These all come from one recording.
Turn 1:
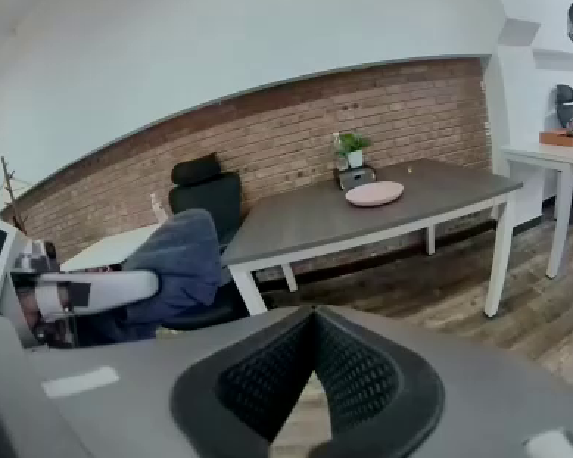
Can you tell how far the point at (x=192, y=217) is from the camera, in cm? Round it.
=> 23 centimetres
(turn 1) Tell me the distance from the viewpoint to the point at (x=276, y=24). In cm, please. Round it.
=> 93 centimetres
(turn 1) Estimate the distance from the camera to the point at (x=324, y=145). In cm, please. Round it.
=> 131 centimetres
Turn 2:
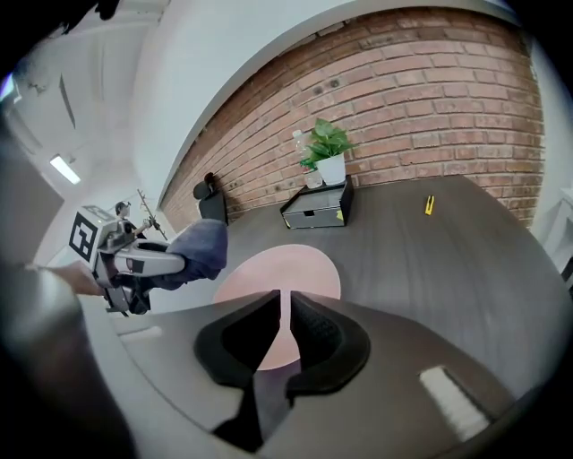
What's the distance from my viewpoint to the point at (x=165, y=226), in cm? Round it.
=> 275 centimetres
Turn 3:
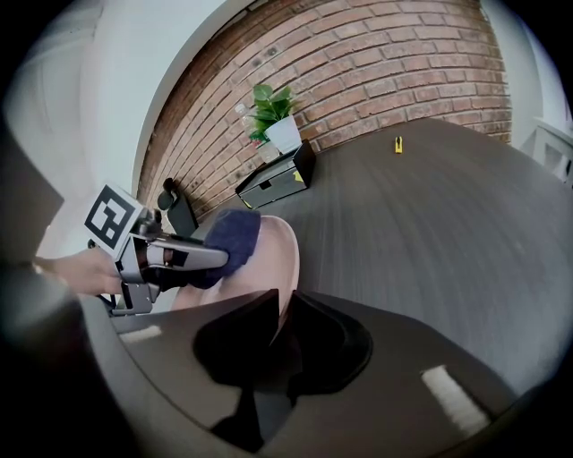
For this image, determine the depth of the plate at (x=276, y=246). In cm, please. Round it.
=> 18 centimetres
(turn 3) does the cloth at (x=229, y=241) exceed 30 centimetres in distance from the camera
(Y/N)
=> N
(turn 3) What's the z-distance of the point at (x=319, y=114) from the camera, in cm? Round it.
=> 41 centimetres
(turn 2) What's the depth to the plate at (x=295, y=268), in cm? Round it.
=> 28 centimetres
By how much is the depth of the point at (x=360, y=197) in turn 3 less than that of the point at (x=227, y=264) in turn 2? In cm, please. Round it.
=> 22 centimetres
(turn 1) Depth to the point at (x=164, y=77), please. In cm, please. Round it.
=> 108 centimetres
